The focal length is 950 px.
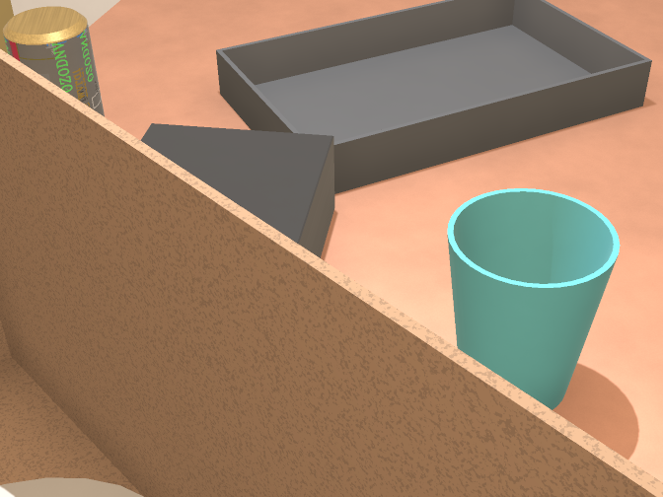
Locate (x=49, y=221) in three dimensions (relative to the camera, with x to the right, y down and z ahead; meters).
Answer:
(-0.118, -0.011, 0.396)

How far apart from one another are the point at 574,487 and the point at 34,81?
24.0 cm

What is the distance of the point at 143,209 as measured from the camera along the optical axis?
1.049 feet

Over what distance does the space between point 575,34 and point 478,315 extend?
0.444 m

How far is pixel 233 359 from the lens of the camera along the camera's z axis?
31.6cm

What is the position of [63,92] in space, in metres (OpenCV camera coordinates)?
(-0.095, -0.056, 0.337)

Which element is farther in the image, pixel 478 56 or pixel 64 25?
pixel 478 56

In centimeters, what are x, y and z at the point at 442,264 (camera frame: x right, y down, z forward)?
(7.2, 1.1, 61.3)

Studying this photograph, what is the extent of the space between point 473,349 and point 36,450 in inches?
9.08

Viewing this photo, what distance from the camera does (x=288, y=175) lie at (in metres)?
0.591

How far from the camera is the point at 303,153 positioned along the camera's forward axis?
24.09 inches

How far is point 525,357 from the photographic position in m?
0.470

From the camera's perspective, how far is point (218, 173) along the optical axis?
0.594 metres

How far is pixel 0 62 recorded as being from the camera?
0.362 metres

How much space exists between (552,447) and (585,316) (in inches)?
10.32

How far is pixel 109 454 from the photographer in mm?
477

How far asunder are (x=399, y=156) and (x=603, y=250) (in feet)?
0.787

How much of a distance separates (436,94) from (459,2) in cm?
12.0

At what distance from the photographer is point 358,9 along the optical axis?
950mm
